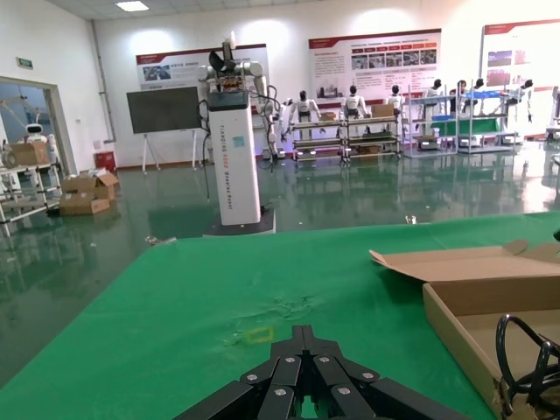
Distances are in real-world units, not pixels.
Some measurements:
How far is it from the spot at (132, 157) over to the spot at (137, 204)? Tell me briefly.
Estimated: 2.85m.

From this vantage point, how far off is the spot at (444, 171)? Tell me briefly.
Maybe 4.67m.

Can you see whether the spot at (489, 125) or the spot at (132, 157) is farther from the camera? Tell me briefly.
I'd go with the spot at (132, 157).

What depth does the camera see the spot at (169, 132) at? Tell me briefly.
Looks like 6.66m.

the depth at the spot at (73, 261)? Tell me briefly.
About 2.99m.

Determine whether the spot at (137, 204) is located at a distance greater than 7m from the camera.
nope

Is the spot at (476, 121) less than 4m out from the lens?
nope

Roughly how far is the spot at (444, 171) from the spot at (489, 125) in the actual scene? Tell me briefly.
approx 1.78m

